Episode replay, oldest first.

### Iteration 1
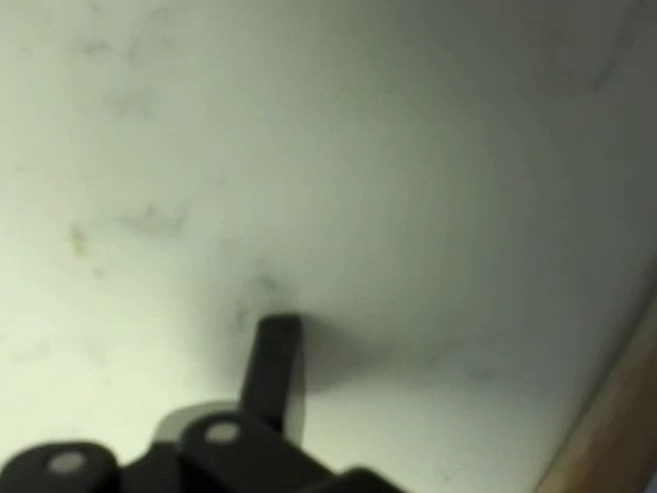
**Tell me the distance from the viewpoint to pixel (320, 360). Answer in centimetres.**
16.7

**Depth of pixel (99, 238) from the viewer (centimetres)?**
14.4

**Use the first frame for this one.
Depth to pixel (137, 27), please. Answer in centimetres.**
12.5

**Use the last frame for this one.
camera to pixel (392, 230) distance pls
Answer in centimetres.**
15.1


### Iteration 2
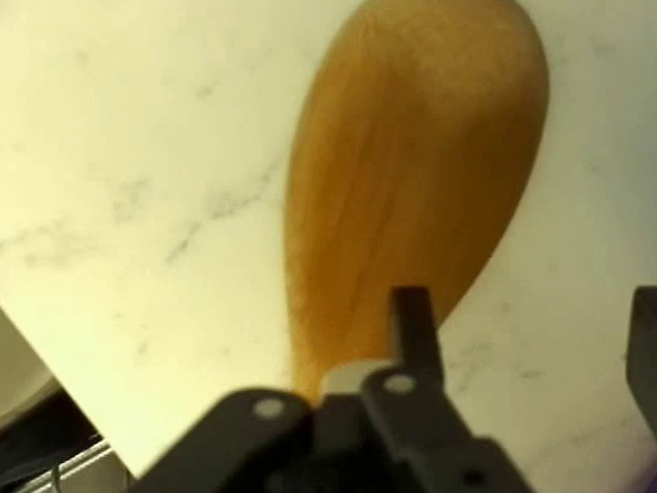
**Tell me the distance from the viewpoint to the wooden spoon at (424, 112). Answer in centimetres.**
19.9

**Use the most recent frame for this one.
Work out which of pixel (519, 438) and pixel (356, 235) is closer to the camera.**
pixel (356, 235)

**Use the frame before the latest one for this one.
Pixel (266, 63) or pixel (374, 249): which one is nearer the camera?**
pixel (266, 63)


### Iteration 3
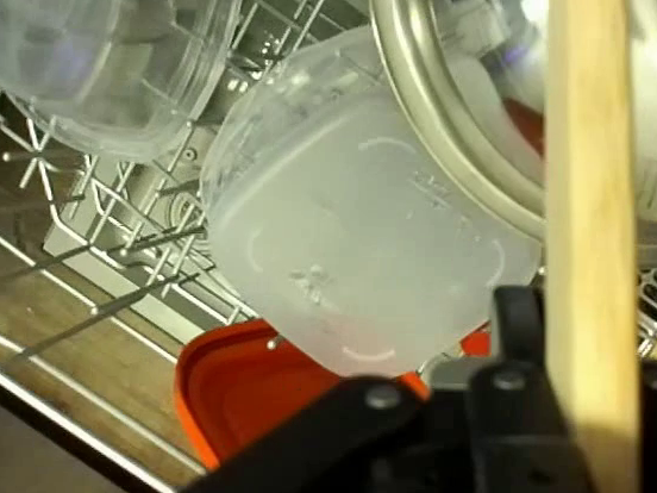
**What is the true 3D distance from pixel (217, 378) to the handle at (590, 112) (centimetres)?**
37.6


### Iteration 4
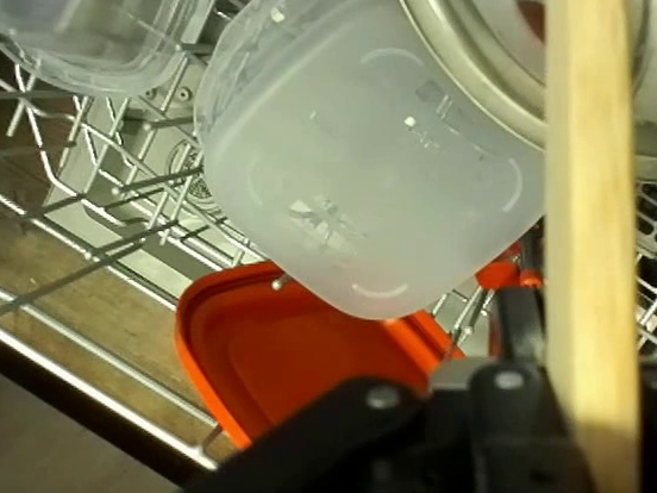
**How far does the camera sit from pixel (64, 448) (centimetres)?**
111.4

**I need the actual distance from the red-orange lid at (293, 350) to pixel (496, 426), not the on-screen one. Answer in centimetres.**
34.8

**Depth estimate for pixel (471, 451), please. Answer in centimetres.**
11.1

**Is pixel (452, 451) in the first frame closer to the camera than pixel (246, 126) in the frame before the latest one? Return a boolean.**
True

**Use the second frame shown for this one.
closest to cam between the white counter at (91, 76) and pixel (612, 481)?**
white counter at (91, 76)

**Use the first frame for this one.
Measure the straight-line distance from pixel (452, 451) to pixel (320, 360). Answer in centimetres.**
4.3

